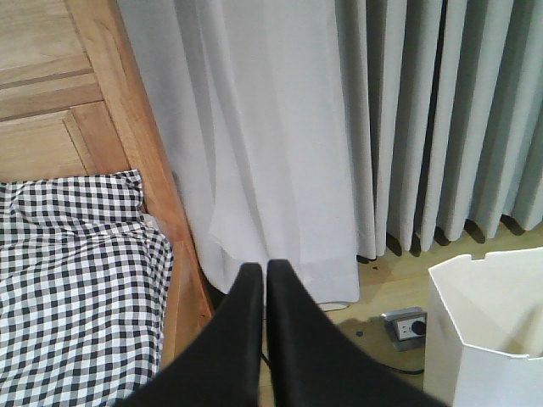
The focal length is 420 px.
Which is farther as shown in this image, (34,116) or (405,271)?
(405,271)

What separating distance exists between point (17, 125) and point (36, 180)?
0.118 metres

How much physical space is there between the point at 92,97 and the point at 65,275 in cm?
31.7

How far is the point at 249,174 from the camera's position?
0.936 meters

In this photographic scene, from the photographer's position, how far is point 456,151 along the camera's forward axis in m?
1.203

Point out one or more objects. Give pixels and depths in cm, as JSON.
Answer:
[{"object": "small grey floor socket", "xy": [405, 326], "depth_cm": 114.1}]

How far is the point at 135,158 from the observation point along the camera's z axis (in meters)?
0.840

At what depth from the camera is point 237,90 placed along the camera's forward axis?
84.6cm

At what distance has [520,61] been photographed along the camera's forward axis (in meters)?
1.047

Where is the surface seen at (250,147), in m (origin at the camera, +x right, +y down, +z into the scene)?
(-0.023, -0.084, 0.910)

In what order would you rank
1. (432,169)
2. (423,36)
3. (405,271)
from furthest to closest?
(405,271), (432,169), (423,36)

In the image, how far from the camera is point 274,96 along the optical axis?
35.89 inches

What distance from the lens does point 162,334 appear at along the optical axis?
0.705 metres

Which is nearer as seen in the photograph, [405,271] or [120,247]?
[120,247]

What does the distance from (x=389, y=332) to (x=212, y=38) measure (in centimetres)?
88.6

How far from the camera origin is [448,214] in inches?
51.94

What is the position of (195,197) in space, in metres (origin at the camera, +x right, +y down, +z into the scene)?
(-0.156, 0.025, 0.997)

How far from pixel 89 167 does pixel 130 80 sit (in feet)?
0.686
